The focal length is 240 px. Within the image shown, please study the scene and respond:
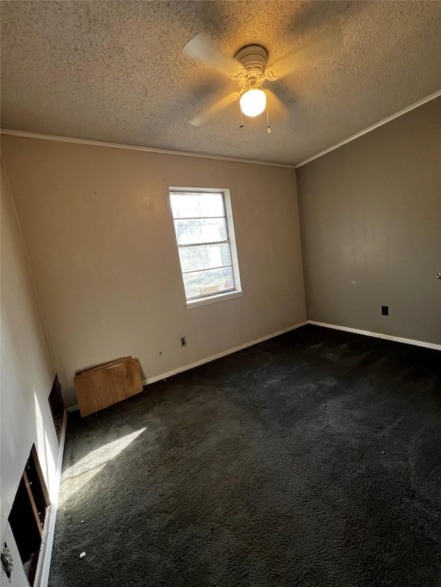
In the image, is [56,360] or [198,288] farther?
[198,288]

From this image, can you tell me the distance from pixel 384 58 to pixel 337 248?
2164 millimetres

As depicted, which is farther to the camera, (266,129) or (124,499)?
(266,129)

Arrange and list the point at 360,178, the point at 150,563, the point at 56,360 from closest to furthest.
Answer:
1. the point at 150,563
2. the point at 56,360
3. the point at 360,178

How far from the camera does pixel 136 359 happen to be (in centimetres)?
264

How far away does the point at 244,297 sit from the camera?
3.41 meters

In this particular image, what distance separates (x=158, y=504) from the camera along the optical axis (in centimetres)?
135

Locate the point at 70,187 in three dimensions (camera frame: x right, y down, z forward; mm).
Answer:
(-1450, -1027, 2283)

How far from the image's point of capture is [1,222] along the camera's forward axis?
5.37 feet

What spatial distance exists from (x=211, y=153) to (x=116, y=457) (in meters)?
3.30

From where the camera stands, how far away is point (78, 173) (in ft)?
7.59

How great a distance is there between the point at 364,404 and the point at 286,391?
0.65 meters

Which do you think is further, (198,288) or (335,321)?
(335,321)

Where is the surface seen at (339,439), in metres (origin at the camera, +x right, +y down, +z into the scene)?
(0.83, 1.02, 1.65)

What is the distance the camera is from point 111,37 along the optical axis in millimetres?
1308

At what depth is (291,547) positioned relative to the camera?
1.07 metres

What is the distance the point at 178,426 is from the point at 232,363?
3.88 feet

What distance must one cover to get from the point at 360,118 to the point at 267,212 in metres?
1.46

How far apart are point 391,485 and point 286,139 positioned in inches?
129

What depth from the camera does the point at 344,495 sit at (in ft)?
4.17

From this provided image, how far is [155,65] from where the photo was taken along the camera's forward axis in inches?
60.1

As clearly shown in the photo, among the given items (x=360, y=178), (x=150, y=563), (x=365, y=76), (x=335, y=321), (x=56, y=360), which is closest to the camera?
(x=150, y=563)

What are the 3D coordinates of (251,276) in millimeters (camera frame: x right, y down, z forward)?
(461, -243, 3473)
